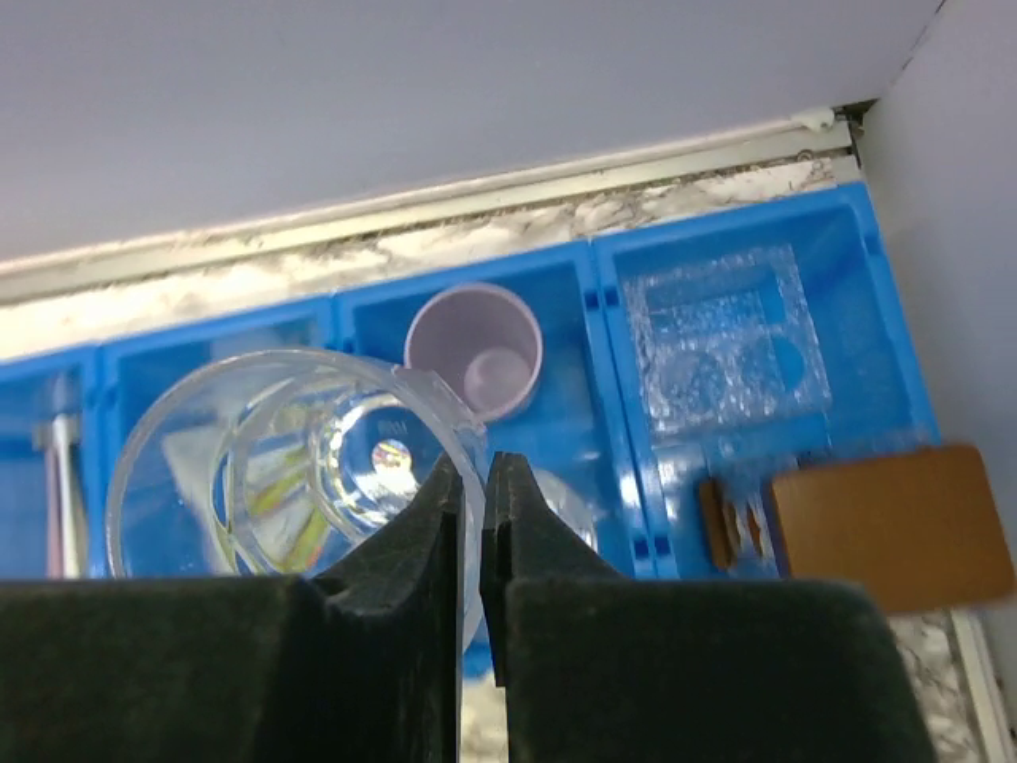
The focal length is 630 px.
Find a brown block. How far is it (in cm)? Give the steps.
Position in the image: (901, 525)
Opposite edges: (879, 458), (905, 610)
Size in pixels = sqrt((905 - 879)^2 + (610 - 458)^2) = 154 px
True size ≈ 5.6 cm
Distance from the camera = focal length * true size / size in pixels = 630 * 5.6 / 154 = 22.9 cm
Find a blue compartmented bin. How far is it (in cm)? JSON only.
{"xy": [760, 342], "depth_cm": 35.9}
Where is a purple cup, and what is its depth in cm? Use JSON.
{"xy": [474, 334], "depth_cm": 39.0}
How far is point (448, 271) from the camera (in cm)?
35.9
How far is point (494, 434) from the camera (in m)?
0.45
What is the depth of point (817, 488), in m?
0.24
